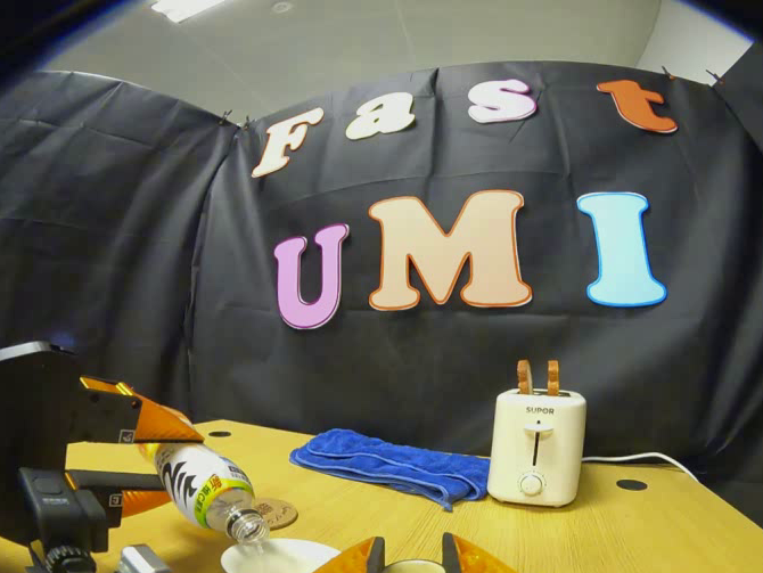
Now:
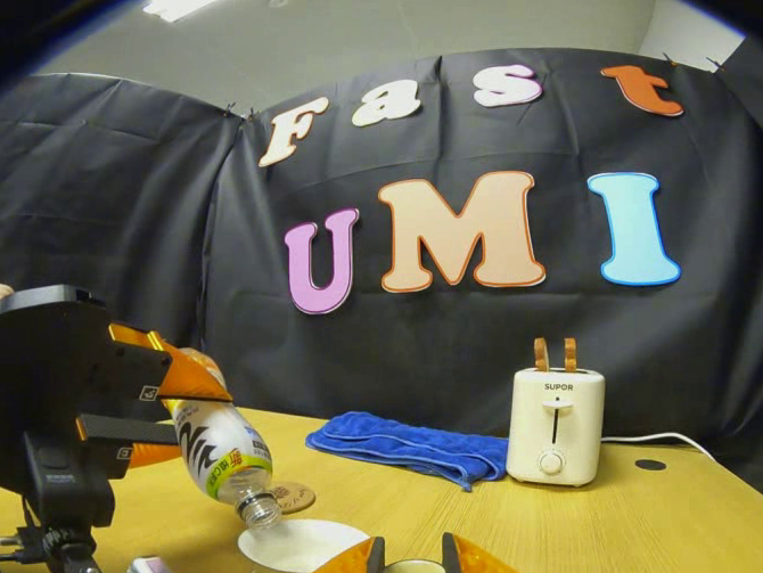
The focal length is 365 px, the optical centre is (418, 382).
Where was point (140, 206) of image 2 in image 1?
[133, 214]
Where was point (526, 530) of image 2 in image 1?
[505, 550]
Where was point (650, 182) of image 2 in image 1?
[640, 202]
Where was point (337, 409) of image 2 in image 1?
[322, 425]
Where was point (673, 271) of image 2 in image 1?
[659, 292]
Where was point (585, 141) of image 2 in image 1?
[577, 160]
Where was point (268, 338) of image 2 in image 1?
[254, 352]
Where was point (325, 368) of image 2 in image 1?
[310, 383]
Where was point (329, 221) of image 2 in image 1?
[319, 236]
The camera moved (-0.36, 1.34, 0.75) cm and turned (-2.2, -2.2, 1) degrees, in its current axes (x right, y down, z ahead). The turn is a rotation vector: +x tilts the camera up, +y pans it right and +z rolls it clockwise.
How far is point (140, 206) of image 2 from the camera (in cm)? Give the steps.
Match in image 1: (133, 214)
Lens distortion: too large to triangulate
Depth ≈ 88.2 cm
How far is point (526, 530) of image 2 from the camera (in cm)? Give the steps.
Match in image 1: (505, 550)
Lens distortion: too large to triangulate
Depth ≈ 33.6 cm
